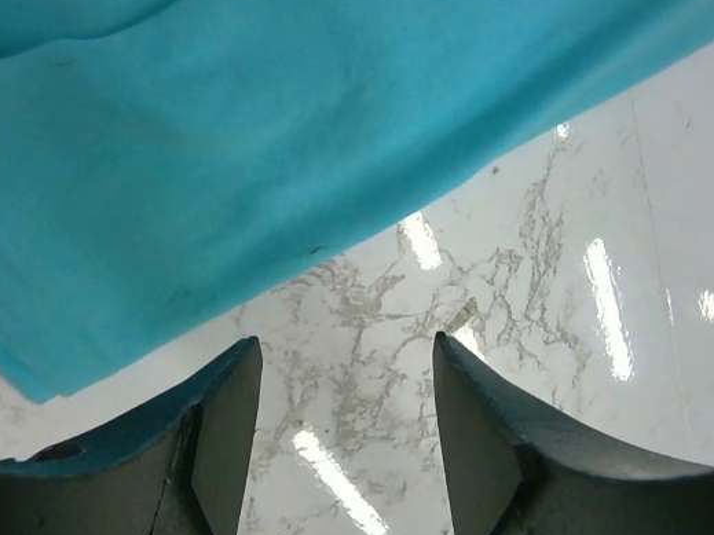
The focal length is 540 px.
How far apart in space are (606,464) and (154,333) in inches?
6.95

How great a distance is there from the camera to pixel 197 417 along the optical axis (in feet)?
0.29

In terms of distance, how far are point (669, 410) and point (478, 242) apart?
0.21 metres

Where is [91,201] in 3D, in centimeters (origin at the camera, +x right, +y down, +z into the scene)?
(-8.8, -2.2, 17.8)

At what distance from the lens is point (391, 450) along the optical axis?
27.5 cm

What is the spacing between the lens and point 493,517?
8.5 cm

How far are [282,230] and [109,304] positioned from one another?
6.9cm

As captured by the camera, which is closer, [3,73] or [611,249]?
[3,73]

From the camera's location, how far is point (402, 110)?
202mm

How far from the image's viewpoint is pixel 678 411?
35.2cm

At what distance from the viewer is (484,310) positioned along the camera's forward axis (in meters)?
0.26

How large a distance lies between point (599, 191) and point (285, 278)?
0.499ft

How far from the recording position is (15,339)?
0.19m

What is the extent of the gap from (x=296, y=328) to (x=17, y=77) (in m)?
0.13

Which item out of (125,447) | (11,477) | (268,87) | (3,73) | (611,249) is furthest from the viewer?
(611,249)

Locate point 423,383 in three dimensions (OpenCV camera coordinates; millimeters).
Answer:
(32, 57, 263)

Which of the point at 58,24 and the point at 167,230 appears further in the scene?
the point at 167,230

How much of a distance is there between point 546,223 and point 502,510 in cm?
19.1

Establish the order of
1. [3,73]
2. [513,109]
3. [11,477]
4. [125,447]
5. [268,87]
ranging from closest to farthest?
[11,477] → [125,447] → [3,73] → [268,87] → [513,109]

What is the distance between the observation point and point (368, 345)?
9.56 inches

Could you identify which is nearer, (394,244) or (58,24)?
(58,24)

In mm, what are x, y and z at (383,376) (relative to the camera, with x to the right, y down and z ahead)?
(12, 51, 253)

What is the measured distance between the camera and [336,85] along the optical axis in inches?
7.49
